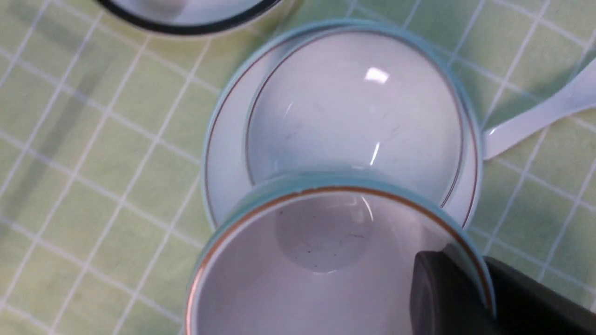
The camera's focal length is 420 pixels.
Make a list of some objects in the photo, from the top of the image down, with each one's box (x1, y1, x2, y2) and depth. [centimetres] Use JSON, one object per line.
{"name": "white plate", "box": [202, 20, 481, 228], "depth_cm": 26.1}
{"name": "white bowl", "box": [245, 26, 467, 204], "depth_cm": 27.0}
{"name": "white spoon", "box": [483, 59, 596, 160], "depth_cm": 27.1}

